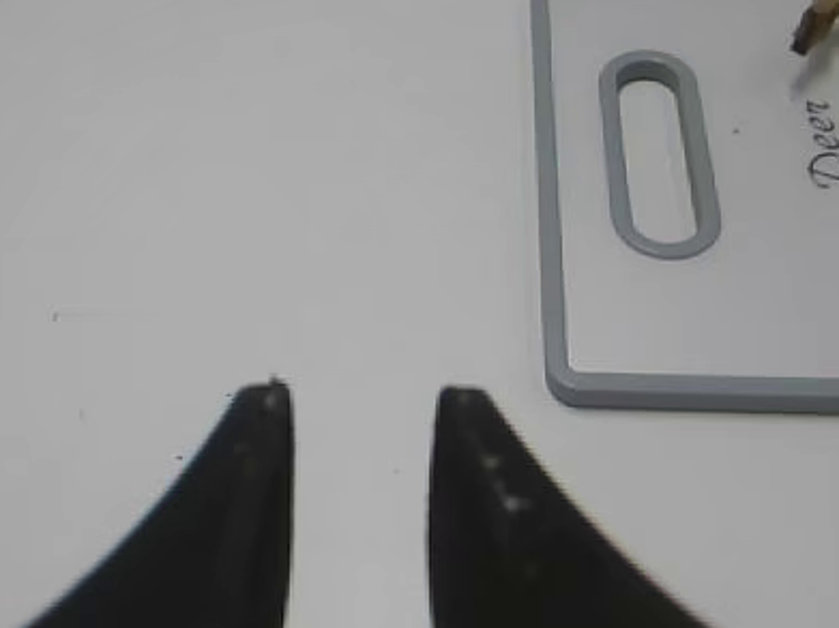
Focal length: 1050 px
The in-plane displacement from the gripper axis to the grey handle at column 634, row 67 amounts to 12.5 centimetres to the right and 4.3 centimetres down.
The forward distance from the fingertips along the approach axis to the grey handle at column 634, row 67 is 35.6 centimetres.
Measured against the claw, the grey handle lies right.
